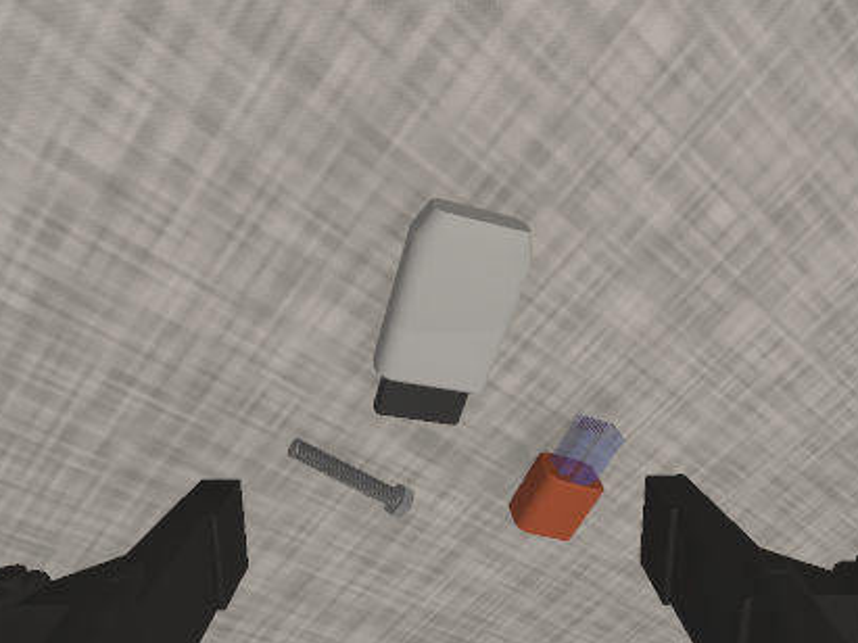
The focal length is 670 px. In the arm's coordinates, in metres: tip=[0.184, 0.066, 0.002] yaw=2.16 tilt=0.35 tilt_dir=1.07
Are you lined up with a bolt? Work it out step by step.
Bolt: pixel (353, 477)
Where the gripper would land: (421, 427)
Gap right in the picture ≈ -0.018 m
Gap up in the picture ≈ -0.009 m
Picture right, in the arm's axes = (cos(yaw), sin(yaw)) = (cos(2.16), sin(2.16)) = (-0.556, 0.831)
Picture up, in the arm's axes = (-sin(yaw), cos(yaw)) = (-0.831, -0.556)
Move = gap right × picture right + gap up × picture up = -0.018 × (-0.556, 0.831) + (-0.009) × (-0.831, -0.556) = (0.017, -0.010) m
New position = tip + move = (0.184, 0.066) + (0.017, -0.010) = (0.201, 0.056) m
Distance to move = √(0.017² + (-0.010)²) = 0.01972 m
Lined up (within 0.02 m)? 0.01972 < 0.02, so yes
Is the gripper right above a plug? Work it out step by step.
Plug: pixel (566, 481)
Where the gripper would land: (421, 427)
Gap right in the picture ≈ 0.035 m
Gap up in the picture ≈ -0.014 m
Picture right, in the arm's axes = (cos(yaw), sin(yaw)) = (cos(2.16), sin(2.16)) = (-0.556, 0.831)
Picture up, in the arm's axes = (-sin(yaw), cos(yaw)) = (-0.831, -0.556)
Move = gap right × picture right + gap up × picture up = 0.035 × (-0.556, 0.831) + (-0.014) × (-0.831, -0.556) = (-0.008, 0.037) m
New position = tip + move = (0.184, 0.066) + (-0.008, 0.037) = (0.176, 0.103) m
Distance to move = √((-0.008)² + 0.037²) = 0.038 m
Lined up (within 0.02 m)? 0.038 ≥ 0.02, so no
